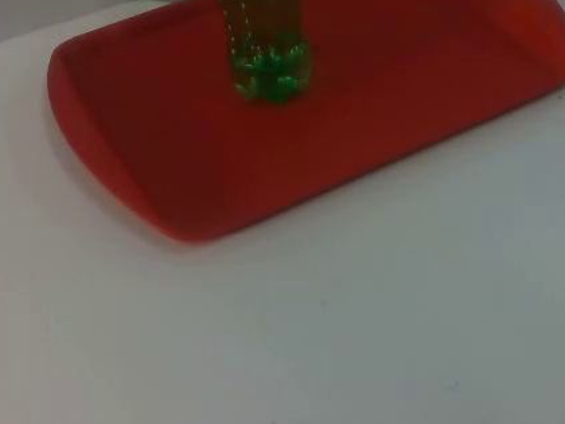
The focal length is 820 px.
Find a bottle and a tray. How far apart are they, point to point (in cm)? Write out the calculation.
Bottle: at (257, 27), depth ~ 56.5 cm
Tray: at (389, 96), depth ~ 61.7 cm
Difference in the image plane ~ 9.7 cm
Depth difference = 61.7 - 56.5 = 5.2 cm
Total distance = sqrt(difference in the image plane**2 + depth difference**2) = sqrt(9.7**2 + 5.2**2) = 11.0 cm
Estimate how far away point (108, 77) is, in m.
0.636
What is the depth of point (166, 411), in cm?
44.9
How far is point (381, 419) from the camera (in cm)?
44.4
